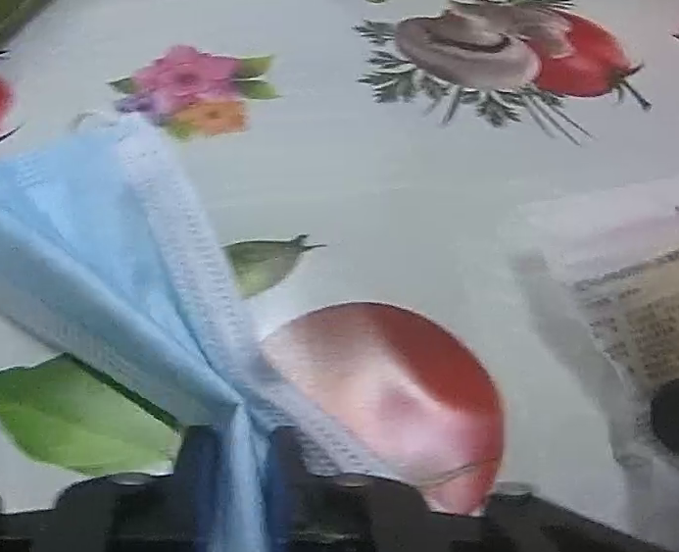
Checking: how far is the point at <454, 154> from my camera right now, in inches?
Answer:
Maybe 10in.
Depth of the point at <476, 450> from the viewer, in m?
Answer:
I'd say 0.18m.
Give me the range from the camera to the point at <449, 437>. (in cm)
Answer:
Depth: 18cm.
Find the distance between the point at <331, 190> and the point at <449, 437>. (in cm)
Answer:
I'd say 9cm.
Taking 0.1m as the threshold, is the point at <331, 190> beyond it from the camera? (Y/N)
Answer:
Y
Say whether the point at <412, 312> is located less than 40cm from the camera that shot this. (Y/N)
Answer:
Y
